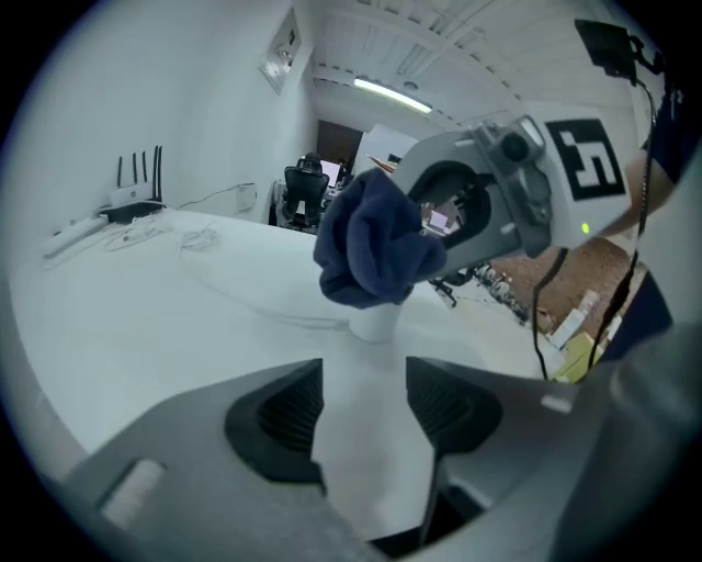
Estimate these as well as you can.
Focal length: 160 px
* **the point at (x=227, y=356) camera range:** 13.7 cm
* **sensor-to-point at (x=224, y=255) distance:** 27.8 cm
* **3D dist the point at (x=434, y=152) to the point at (x=331, y=169):** 259.6 cm
